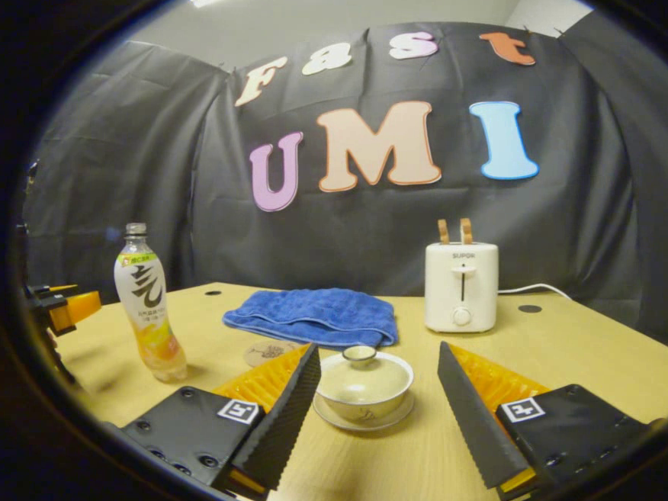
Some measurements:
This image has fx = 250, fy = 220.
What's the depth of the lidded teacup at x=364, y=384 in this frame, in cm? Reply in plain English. In camera coordinates, the lidded teacup at x=364, y=384 has a depth of 16.6 cm.
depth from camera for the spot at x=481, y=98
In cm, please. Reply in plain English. The distance from the camera to the spot at x=481, y=98 is 51.6 cm.
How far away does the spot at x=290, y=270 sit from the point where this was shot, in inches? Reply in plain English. The spot at x=290, y=270 lies at roughly 34.3 in from the camera.
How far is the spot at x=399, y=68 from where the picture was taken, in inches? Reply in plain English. From where the picture was taken, the spot at x=399, y=68 is about 24.0 in away.
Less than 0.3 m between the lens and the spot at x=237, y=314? No.
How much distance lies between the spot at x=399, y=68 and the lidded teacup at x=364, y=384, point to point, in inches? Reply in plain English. The 3D distance between the spot at x=399, y=68 and the lidded teacup at x=364, y=384 comes to 38.5 in.
